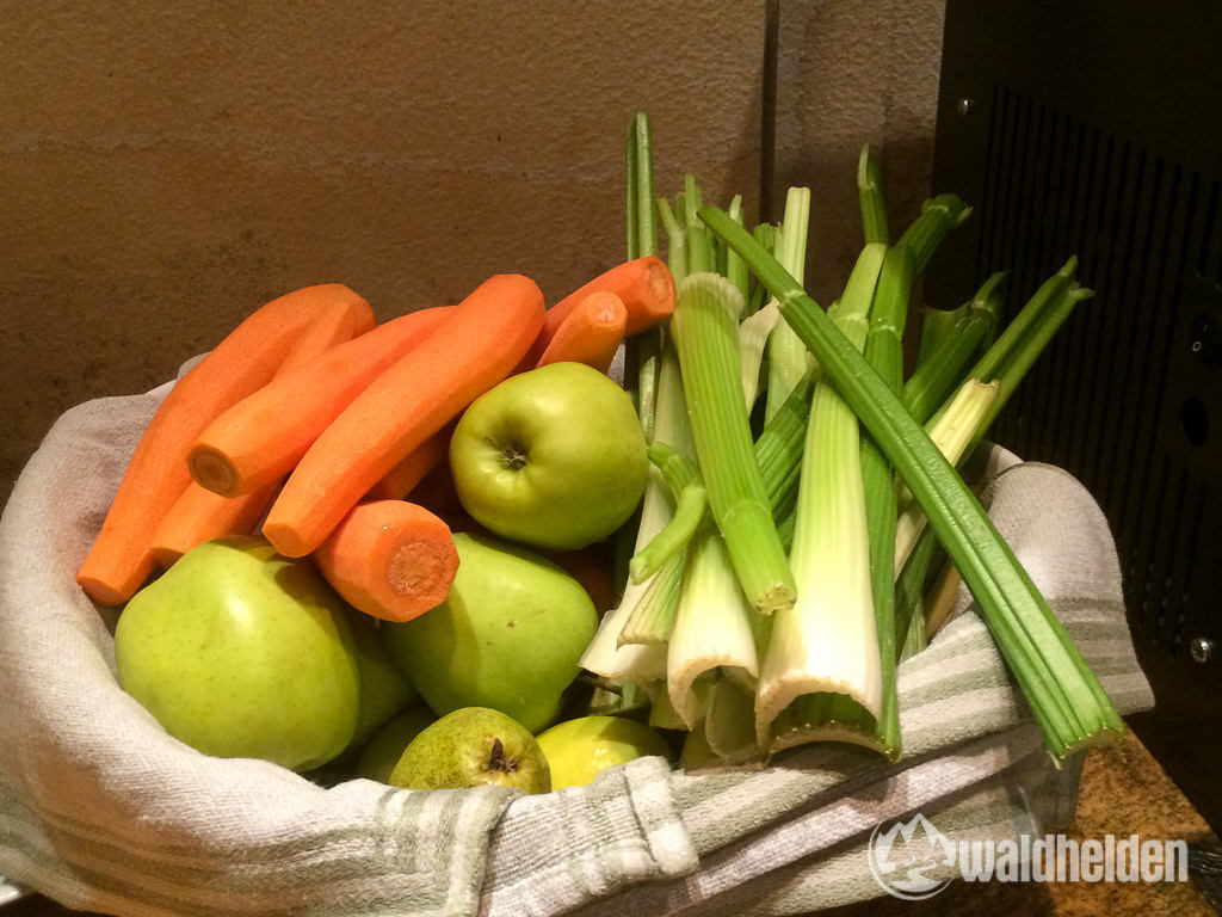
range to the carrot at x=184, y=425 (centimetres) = 63
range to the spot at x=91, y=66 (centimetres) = 80
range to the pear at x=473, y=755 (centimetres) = 56
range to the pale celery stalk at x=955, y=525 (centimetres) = 56
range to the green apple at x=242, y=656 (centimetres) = 56
